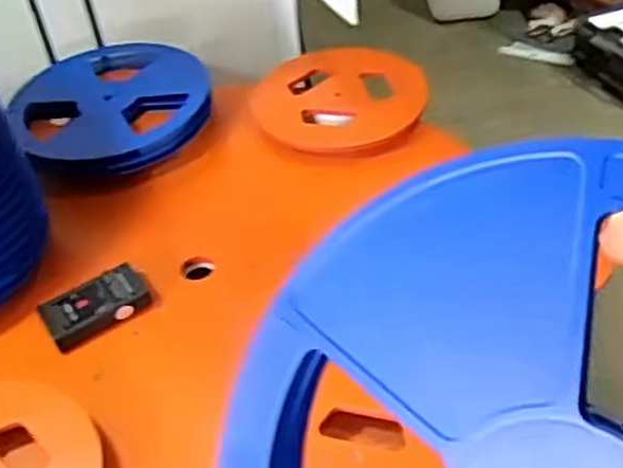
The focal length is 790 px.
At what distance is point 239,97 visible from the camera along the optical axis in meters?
1.282

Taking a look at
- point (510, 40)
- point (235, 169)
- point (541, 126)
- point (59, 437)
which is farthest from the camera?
point (510, 40)

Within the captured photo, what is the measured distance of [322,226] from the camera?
1107 millimetres

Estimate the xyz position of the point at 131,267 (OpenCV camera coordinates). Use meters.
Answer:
(-0.236, 0.044, 1.028)

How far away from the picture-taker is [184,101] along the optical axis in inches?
48.44

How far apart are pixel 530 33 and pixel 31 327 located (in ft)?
5.935

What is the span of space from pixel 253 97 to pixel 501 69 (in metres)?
1.189

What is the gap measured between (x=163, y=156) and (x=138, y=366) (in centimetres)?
37.5

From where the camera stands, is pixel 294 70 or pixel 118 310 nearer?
pixel 118 310

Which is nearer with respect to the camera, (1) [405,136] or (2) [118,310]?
(2) [118,310]

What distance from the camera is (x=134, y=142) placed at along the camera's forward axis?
1.170 meters

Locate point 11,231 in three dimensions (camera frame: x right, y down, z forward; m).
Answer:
(-0.375, -0.003, 0.971)

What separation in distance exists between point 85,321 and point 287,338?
63.3cm

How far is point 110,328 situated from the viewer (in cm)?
95.9

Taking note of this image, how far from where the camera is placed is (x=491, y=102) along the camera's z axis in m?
2.102

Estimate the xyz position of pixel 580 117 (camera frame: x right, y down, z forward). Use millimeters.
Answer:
(698, -304, 2076)

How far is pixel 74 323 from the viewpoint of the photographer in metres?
0.955

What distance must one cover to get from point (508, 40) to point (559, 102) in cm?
31.6

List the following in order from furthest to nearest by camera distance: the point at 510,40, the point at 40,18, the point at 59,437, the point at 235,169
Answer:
the point at 510,40 > the point at 40,18 > the point at 235,169 > the point at 59,437

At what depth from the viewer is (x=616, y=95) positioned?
6.973 ft

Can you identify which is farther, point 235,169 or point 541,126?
point 541,126

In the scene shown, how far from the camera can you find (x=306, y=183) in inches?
44.90

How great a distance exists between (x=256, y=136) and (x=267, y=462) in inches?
32.67
